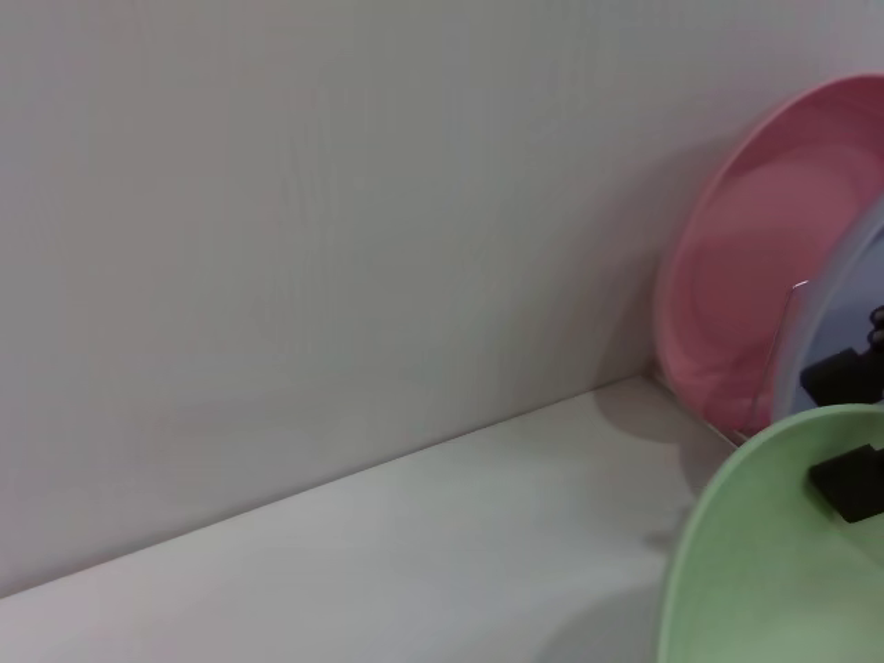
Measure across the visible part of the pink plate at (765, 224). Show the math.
Actual size ≈ 17.8 cm
Edges: (685, 402), (847, 79)
Apparent size = √((847 - 685)² + (402 - 79)²) = 361 px
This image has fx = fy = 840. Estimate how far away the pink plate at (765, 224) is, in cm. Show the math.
Depth = focal length · actual size / apparent size = 840 · 17.8 / 361 = 41.4 cm
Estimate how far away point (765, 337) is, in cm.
46.2
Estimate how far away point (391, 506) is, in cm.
45.8
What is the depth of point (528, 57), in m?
0.370
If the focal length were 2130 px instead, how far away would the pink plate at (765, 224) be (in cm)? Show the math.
Depth = focal length · actual size / apparent size = 2130 · 17.8 / 361 = 105.0 cm
